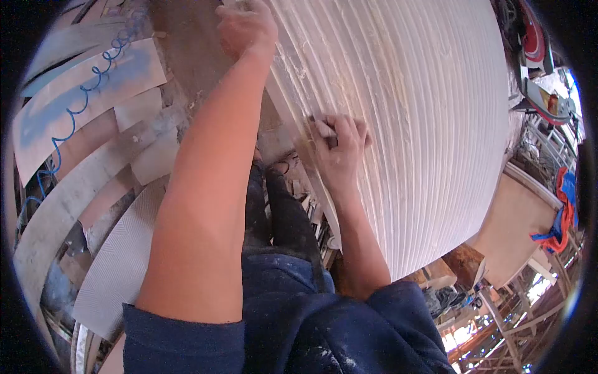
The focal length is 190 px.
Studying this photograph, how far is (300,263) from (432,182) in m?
0.42

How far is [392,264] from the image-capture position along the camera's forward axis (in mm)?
622

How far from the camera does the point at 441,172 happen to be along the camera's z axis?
1.318 ft

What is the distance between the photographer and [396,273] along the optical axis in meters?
0.68

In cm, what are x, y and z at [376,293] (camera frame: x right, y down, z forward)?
(13.8, 18.8, 28.4)

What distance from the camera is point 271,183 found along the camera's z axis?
3.354 ft

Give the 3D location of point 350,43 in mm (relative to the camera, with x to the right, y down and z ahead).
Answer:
(84, -237, 240)

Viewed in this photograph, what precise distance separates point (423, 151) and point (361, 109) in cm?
19.0

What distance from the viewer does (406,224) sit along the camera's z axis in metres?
0.49

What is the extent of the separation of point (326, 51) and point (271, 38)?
0.307 feet

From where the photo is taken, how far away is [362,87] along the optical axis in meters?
0.28

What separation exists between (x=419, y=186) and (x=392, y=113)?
8.42 inches

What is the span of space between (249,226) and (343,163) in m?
0.38

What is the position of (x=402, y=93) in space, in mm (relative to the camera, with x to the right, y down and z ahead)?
(195, -178, 291)

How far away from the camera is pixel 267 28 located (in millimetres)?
193

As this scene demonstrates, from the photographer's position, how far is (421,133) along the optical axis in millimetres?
339

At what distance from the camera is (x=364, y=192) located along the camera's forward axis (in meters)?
0.41

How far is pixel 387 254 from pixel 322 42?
62.4 centimetres

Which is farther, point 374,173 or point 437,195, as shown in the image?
point 437,195
